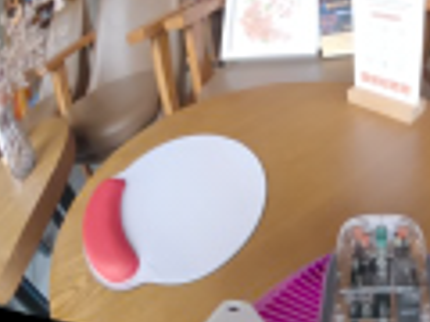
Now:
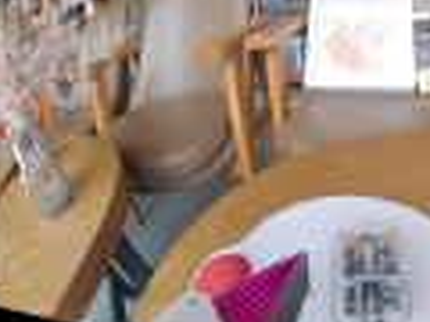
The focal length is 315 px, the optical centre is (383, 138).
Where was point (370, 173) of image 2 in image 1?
[223, 119]
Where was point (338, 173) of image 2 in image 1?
[201, 121]
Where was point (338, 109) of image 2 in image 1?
[245, 76]
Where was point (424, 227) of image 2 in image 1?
[242, 156]
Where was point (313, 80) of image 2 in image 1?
[230, 53]
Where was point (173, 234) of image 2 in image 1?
hidden
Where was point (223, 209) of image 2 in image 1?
[122, 152]
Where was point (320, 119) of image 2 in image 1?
[227, 86]
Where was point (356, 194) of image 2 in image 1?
[206, 135]
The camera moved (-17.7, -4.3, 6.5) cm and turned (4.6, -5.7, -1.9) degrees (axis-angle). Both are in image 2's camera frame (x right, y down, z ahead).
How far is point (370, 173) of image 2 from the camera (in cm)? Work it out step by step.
In image 1: (223, 119)
Lens distortion: too large to triangulate
Estimated depth ≈ 38.0 cm
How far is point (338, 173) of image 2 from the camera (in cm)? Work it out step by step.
In image 1: (201, 121)
Lens distortion: too large to triangulate
Estimated depth ≈ 38.1 cm
